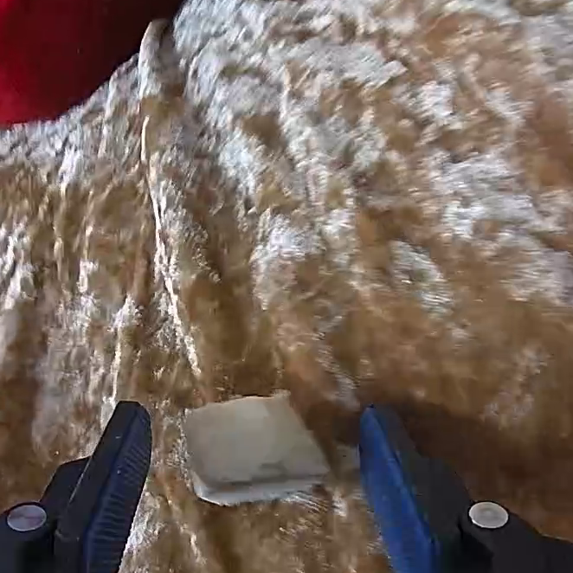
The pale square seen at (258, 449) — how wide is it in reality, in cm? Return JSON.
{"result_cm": 2.9}

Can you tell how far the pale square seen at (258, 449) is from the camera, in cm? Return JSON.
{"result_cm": 11.0}

